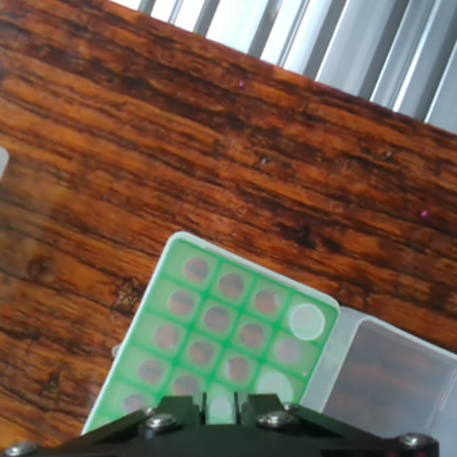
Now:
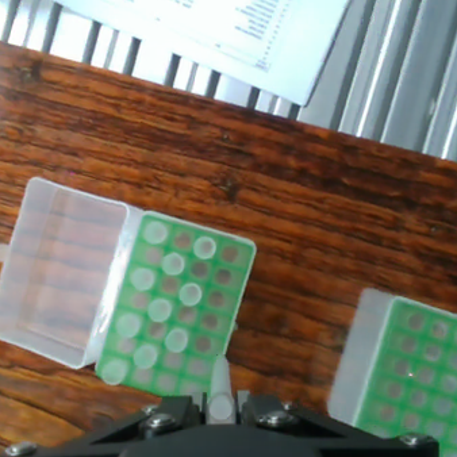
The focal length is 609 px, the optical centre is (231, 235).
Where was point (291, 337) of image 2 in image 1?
[57, 288]
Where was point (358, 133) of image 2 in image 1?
[178, 20]
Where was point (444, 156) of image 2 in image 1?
[286, 66]
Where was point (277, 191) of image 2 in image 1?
[59, 86]
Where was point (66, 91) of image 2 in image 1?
out of view
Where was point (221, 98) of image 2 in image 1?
out of view
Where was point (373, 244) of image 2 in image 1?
[182, 172]
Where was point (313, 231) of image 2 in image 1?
[102, 147]
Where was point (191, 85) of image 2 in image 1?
out of view
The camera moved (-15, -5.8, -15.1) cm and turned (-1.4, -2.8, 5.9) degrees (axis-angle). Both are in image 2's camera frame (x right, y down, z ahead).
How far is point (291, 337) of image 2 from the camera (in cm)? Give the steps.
Match in image 1: (57, 288)
Lens distortion: small
With the camera's turn undone = (57, 288) rotated by (1.4, 2.8, -5.9) degrees = (95, 288)
Disparity in x = 95 - 291 = -196 px
Pixels from centre = 95 - 231 = -136 px
Depth = (focal length * move right - pixels from centre * move ahead) / disparity = (609 * (-15) - (-136) * (-15.1)) / (-196) = (-9135 - 2053.6) / (-196) = -11188.6 / (-196) = 57.1 cm
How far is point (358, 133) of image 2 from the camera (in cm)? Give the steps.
Match in image 1: (178, 20)
Lens distortion: small
With the camera's turn undone = (178, 20) rotated by (1.4, 2.8, -5.9) degrees = (185, 9)
Disparity in x = 185 - 358 = -173 px
Pixels from centre = 185 - 231 = -46 px
Depth = (focal length * move right - pixels from centre * move ahead) / disparity = (609 * (-15) - (-46) * (-15.1)) / (-173) = (-9135 - 694.6) / (-173) = -9829.6 / (-173) = 56.8 cm
